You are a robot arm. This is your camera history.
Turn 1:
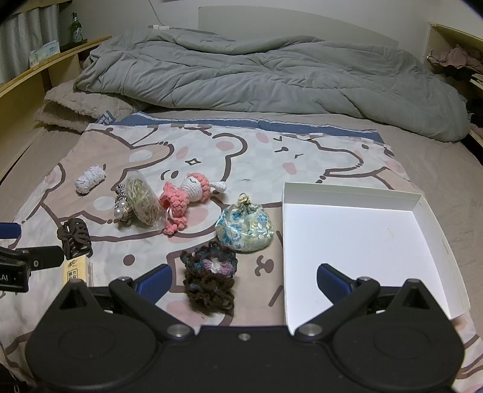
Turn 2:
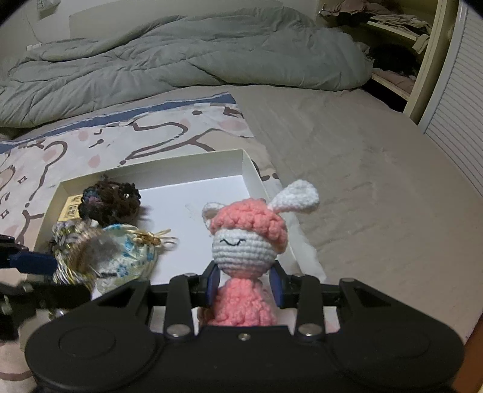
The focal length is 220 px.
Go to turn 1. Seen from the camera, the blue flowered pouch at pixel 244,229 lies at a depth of 341 millimeters.
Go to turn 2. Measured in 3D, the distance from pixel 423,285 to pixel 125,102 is 873 millimeters.
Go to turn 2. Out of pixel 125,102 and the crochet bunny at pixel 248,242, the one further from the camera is pixel 125,102.
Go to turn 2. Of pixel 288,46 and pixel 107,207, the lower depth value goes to pixel 107,207.
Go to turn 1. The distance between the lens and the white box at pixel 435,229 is 322 millimeters.
